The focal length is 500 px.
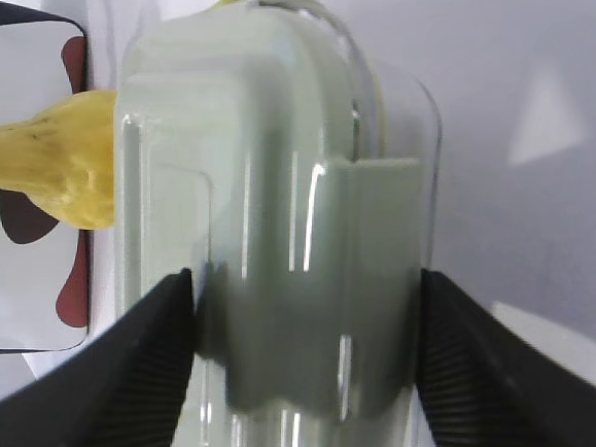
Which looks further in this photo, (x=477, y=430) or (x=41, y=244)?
(x=41, y=244)

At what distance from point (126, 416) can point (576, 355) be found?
94 millimetres

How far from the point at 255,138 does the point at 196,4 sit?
160 mm

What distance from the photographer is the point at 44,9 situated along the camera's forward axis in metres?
0.418

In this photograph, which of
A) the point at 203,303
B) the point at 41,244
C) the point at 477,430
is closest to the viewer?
the point at 477,430

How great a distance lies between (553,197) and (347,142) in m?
0.052

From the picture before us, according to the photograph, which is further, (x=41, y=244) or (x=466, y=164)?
(x=41, y=244)

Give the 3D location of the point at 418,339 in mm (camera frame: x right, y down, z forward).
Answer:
(27, 26, 114)

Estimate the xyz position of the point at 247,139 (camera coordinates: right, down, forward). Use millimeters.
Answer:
(-10, -16, 98)

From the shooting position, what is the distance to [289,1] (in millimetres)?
174

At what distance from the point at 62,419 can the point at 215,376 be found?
0.167 feet

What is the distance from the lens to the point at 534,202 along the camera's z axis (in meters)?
0.116

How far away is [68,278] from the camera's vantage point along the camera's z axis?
0.354 metres

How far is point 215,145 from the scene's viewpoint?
10.7 cm

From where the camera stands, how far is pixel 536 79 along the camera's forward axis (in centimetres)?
11.2

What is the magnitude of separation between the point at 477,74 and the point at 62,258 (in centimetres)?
30.7

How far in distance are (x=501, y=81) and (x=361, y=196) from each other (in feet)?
0.174

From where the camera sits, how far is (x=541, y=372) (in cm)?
7.7

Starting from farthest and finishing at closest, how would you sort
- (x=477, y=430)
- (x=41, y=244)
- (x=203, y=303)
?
(x=41, y=244), (x=203, y=303), (x=477, y=430)

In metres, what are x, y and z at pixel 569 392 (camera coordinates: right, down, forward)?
(0.038, 0.023, 0.071)

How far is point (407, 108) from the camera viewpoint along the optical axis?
139mm

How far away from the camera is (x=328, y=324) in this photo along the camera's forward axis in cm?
9.8

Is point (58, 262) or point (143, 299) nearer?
point (143, 299)
